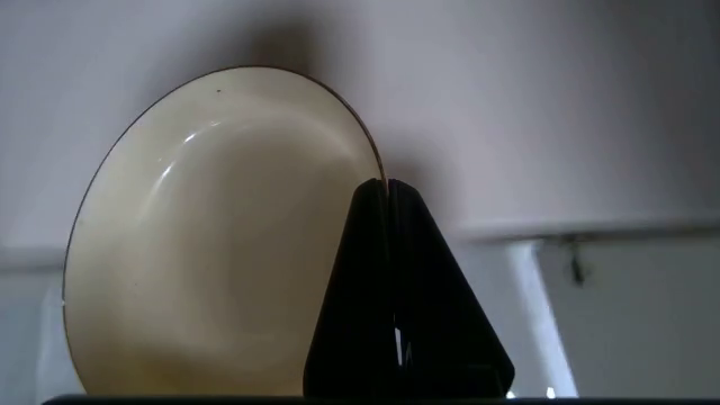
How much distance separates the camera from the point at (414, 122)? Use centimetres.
19.4 cm.
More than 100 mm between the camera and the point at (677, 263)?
Yes.
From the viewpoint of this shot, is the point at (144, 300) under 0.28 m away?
Yes.
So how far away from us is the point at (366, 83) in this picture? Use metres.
0.200 m.
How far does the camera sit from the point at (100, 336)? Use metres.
0.148 m.
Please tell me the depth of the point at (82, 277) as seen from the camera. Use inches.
6.0 in.
